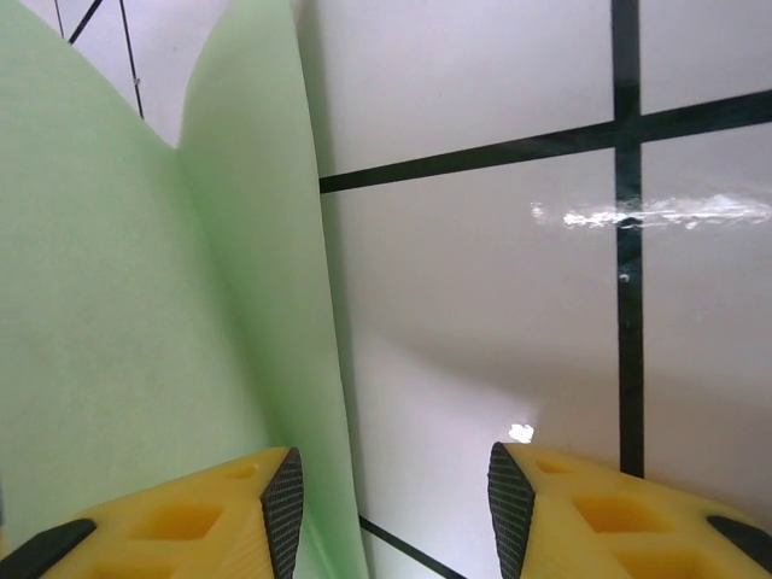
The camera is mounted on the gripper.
### Along the direction of approach, how far does the slim pale green paper plane seen at 170,350 lie ahead of the tips?
About 5.5 centimeters.

### What lateral offset do the fingertips have to make up to be aligned with the slim pale green paper plane seen at 170,350?
Close to 6.9 centimeters to the left.

